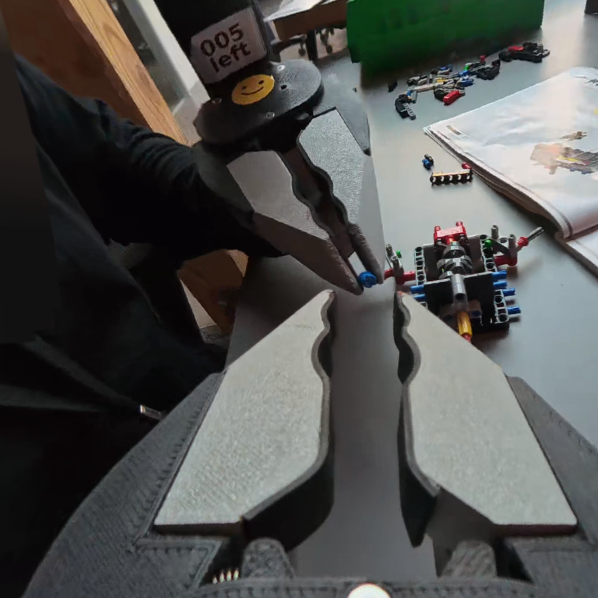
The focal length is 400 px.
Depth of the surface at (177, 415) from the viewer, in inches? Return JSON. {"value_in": 3.4}
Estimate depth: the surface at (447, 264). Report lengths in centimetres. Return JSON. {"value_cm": 24.8}
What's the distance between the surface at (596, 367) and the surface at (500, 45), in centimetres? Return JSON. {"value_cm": 57.2}
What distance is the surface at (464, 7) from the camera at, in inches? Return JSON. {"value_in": 22.7}
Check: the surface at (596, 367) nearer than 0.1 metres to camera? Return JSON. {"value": false}
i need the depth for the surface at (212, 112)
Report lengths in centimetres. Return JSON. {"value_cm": 24.5}
